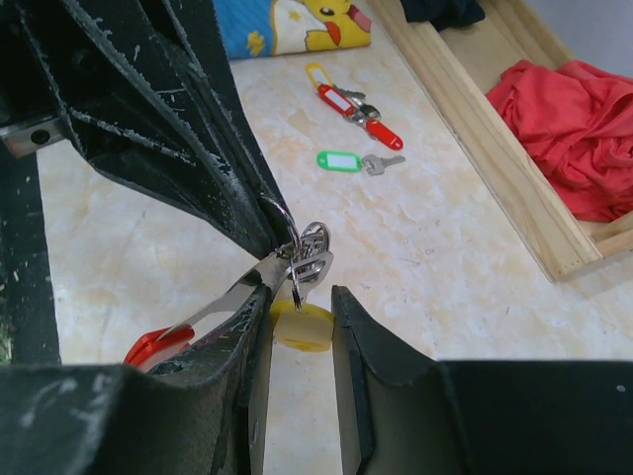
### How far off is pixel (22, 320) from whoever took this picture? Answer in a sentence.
Along the camera's viewing axis, pixel (22, 320) is 26.6 cm out.

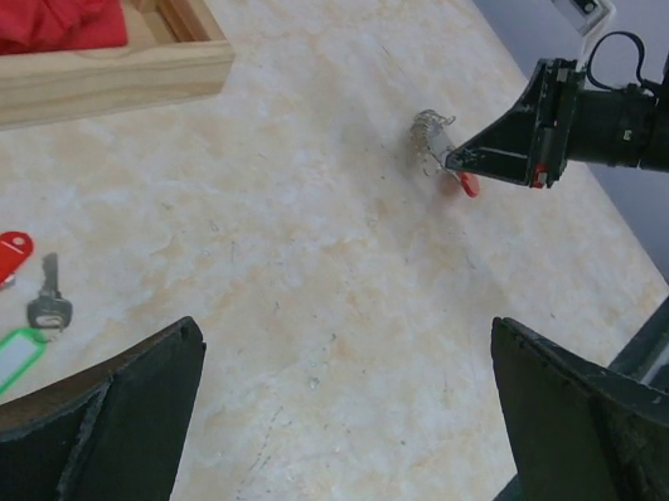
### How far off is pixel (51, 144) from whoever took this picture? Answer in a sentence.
Along the camera's viewing axis, pixel (51, 144) is 35.9 cm out.

